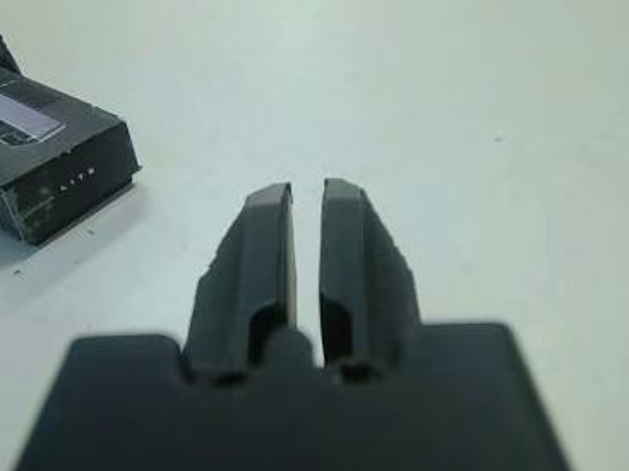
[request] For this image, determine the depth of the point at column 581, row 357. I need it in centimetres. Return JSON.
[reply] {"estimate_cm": 16.5}
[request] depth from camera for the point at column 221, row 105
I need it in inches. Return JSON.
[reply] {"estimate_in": 10.7}
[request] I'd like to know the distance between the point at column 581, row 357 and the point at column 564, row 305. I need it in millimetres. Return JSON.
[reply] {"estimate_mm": 21}
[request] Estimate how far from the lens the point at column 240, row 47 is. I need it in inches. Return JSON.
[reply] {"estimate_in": 12.9}
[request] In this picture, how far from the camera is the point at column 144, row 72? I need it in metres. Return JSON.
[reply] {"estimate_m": 0.295}
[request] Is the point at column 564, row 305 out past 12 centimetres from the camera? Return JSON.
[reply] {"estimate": true}
